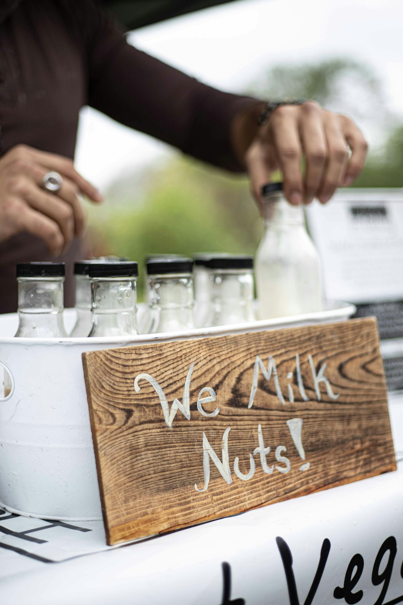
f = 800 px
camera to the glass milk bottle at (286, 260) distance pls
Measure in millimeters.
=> I'd say 705 millimeters.
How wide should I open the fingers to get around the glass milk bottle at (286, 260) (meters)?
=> It's about 0.056 meters across.
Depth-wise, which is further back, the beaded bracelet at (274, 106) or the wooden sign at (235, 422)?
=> The beaded bracelet sits farther back.
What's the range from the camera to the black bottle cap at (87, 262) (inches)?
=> Somewhere near 24.5 inches.
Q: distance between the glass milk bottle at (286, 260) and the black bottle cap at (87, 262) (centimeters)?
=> Estimated: 18.3 centimeters.
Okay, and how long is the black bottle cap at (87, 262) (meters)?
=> Around 0.042 meters, longest side.
